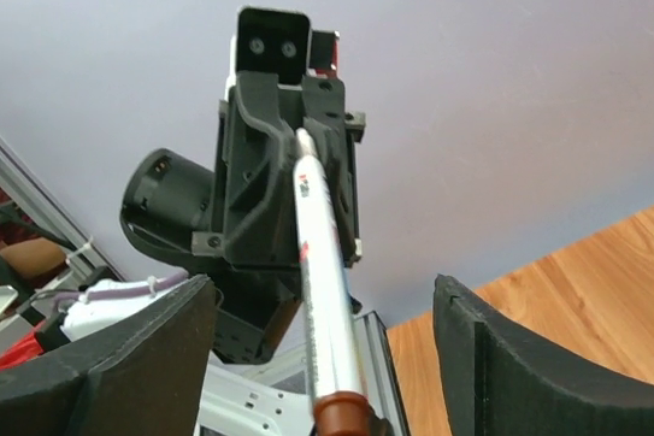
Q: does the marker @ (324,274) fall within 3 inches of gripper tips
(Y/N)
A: Y
